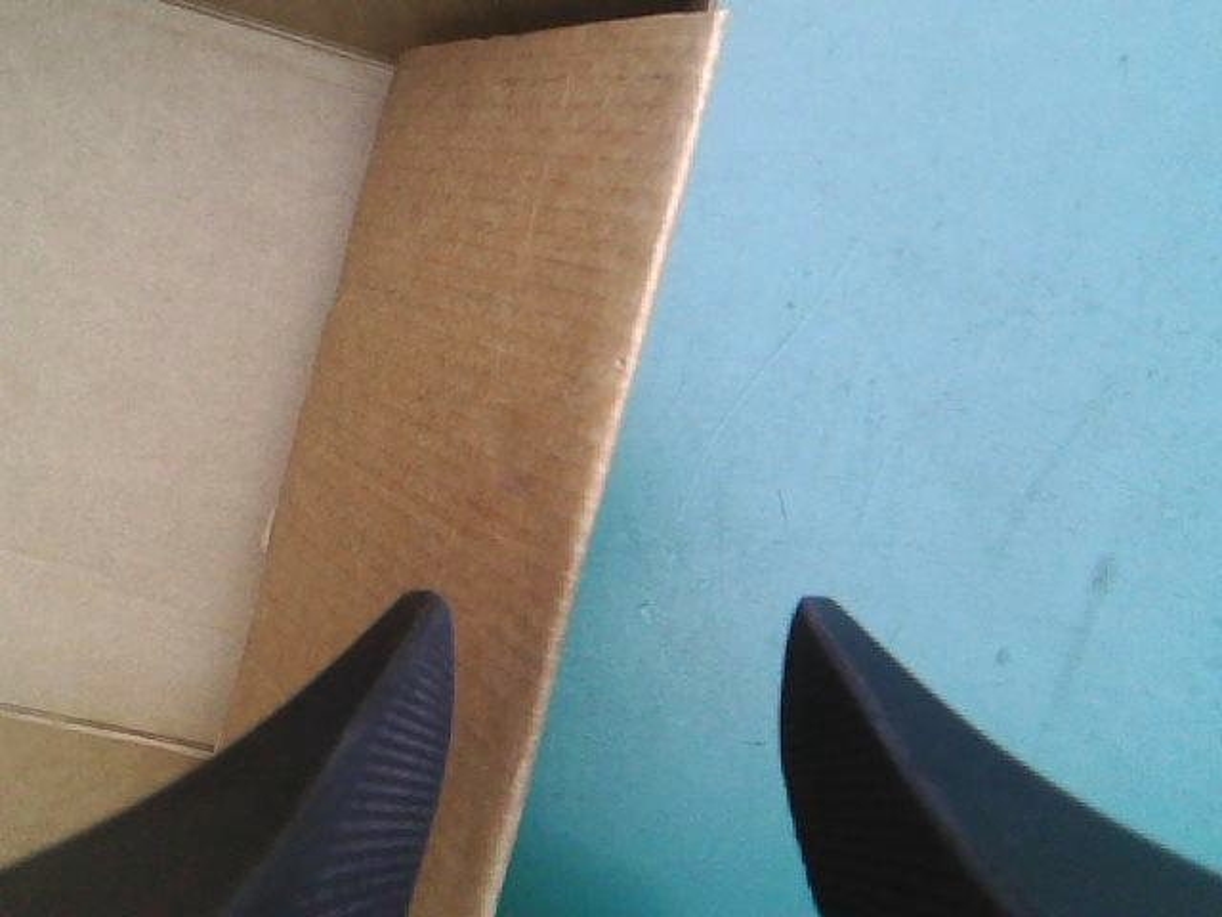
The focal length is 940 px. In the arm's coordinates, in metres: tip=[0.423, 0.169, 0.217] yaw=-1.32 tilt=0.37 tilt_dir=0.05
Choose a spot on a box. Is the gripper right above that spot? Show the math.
Box: pixel (252, 453)
Going straight down, the gripper lands at: (574, 534)
Offset right in the image ~ -0.082 m
Offset up in the image ~ 0.020 m
Image right, in the arm's axes = (cos(yaw), sin(yaw)) = (cos(-1.32), sin(-1.32)) = (0.248, -0.969)
Image up, in the arm's axes = (-sin(yaw), cos(yaw)) = (0.969, 0.248)
Move = offset right * image right + offset up * image up = -0.082 * (0.248, -0.969) + 0.020 * (0.969, 0.248) = (-0.001, 0.084) m
Goal = tip + move = (0.423, 0.169) + (-0.001, 0.084) = (0.422, 0.253) m
Distance to move = sqrt((-0.001)**2 + 0.084**2) = 0.084 m
Lined up (within 0.02 m)? 0.084 >= 0.02, so no
